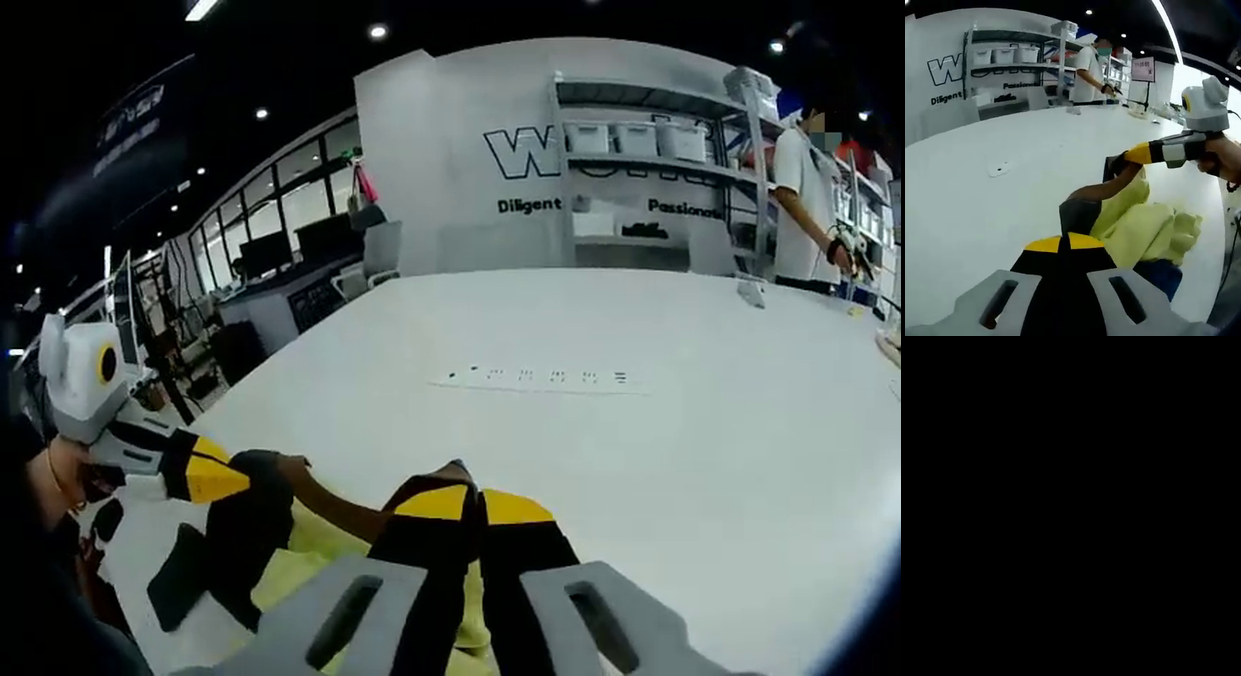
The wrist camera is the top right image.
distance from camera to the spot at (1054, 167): 386 mm
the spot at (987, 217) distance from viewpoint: 223 mm
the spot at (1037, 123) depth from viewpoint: 717 mm
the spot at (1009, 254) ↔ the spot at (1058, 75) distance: 3318 mm
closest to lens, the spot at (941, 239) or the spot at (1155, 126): the spot at (941, 239)
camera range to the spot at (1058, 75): 2729 mm
